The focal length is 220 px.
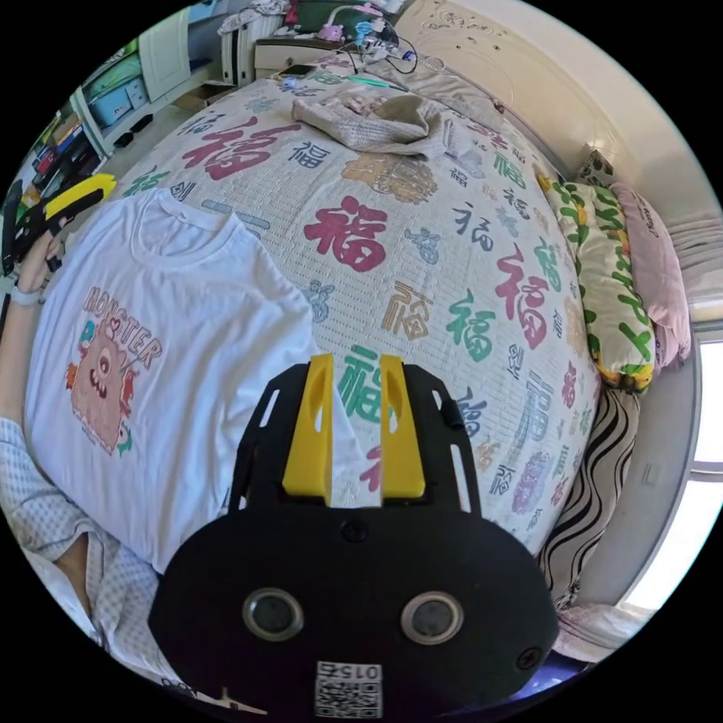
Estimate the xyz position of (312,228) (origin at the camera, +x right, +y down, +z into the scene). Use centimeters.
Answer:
(-8.1, -21.9, 31.9)

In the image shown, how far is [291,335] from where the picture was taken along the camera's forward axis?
0.301 meters

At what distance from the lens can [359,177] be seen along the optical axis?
1.139 ft

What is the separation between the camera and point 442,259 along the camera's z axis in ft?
1.237

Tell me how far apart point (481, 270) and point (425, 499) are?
0.480 m

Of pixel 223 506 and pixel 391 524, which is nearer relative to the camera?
pixel 391 524

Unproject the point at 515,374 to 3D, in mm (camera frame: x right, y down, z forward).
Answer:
(344, 30, 420)

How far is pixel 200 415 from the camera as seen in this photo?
0.864 feet

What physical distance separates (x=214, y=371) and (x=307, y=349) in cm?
14.0

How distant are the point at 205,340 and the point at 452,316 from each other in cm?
40.5

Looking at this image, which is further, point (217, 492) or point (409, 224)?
point (409, 224)

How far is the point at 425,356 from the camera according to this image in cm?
35.2

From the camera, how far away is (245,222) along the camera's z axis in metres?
0.290

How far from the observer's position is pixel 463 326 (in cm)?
37.9

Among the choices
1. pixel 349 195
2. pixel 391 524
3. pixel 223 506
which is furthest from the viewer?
pixel 349 195

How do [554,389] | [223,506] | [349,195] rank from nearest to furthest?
1. [223,506]
2. [349,195]
3. [554,389]

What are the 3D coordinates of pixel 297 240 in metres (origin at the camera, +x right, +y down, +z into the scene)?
(-0.103, -0.195, 0.313)

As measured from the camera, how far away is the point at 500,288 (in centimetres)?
41.7

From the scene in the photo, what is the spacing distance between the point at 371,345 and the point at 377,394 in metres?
0.074

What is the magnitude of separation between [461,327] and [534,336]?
26.1 cm

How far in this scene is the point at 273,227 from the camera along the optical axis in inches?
11.94

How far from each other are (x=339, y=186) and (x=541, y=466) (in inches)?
33.62

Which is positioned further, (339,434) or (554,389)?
(554,389)
